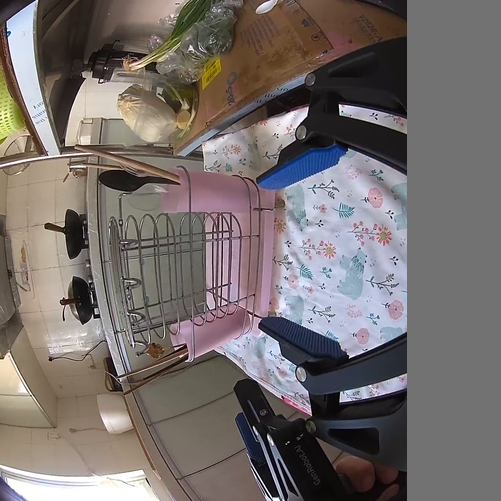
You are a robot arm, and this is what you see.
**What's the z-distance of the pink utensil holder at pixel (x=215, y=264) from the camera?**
approx. 0.390m

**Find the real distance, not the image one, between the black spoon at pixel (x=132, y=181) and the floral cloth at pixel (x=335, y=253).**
approx. 0.272m

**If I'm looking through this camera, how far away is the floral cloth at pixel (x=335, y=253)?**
approx. 0.230m

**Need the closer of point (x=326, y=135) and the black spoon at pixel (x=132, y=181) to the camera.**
point (x=326, y=135)

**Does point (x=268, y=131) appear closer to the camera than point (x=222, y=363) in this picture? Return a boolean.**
true

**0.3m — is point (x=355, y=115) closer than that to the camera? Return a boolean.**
true

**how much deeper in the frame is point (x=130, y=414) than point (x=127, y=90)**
approx. 0.368m

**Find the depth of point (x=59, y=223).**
approx. 1.251m

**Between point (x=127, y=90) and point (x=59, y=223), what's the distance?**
approx. 1.239m

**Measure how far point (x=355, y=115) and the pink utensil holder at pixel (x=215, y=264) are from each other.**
approx. 0.345m

